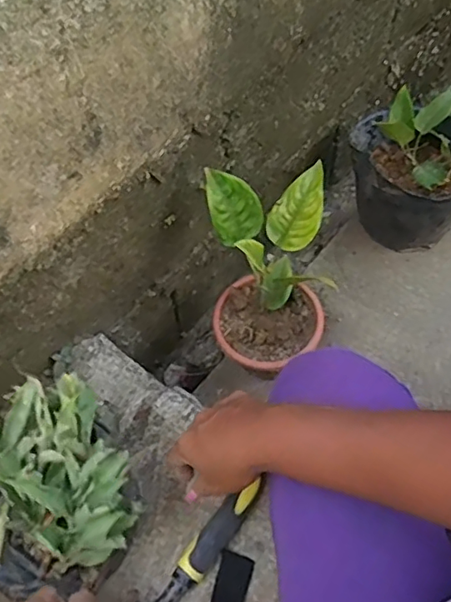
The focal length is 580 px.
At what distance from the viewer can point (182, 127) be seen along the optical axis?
2.000 feet

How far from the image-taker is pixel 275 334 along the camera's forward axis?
0.785m

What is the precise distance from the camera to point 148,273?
0.750 metres

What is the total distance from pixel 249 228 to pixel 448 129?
0.414m

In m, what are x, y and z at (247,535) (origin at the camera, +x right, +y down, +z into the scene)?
(0.022, 0.225, 0.586)

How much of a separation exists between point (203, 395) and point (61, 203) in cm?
41.0

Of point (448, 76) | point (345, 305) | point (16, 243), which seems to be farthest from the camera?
point (448, 76)

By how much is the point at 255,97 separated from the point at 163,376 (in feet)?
1.455

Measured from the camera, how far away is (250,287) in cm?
81.3

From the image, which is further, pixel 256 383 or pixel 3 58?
pixel 256 383

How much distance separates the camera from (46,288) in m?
0.610

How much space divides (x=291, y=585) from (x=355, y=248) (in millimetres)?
620

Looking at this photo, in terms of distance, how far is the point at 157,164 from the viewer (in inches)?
24.22

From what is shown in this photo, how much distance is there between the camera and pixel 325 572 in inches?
17.52

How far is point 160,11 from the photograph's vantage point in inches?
19.34

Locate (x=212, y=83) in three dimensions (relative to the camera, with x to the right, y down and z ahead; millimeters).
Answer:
(-14, -230, 600)

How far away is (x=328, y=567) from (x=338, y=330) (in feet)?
1.589

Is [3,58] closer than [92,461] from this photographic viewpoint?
Yes

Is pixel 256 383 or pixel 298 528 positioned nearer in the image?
pixel 298 528

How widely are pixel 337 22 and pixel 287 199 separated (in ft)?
0.876

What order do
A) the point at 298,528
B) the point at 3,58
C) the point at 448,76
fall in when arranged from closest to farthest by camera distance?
the point at 3,58 < the point at 298,528 < the point at 448,76

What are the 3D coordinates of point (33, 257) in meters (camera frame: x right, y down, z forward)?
(-0.177, -0.042, 0.552)

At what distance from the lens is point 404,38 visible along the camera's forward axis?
952mm
